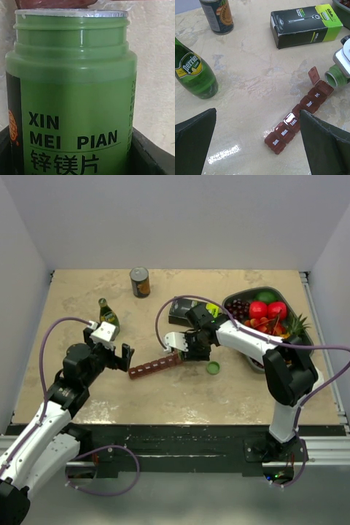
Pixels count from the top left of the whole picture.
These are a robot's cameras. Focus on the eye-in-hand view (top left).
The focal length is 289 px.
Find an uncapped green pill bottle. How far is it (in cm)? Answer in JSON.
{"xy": [72, 127], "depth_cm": 9.1}
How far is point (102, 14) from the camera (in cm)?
8.8
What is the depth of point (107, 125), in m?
0.095
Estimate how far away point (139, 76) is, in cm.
19.0
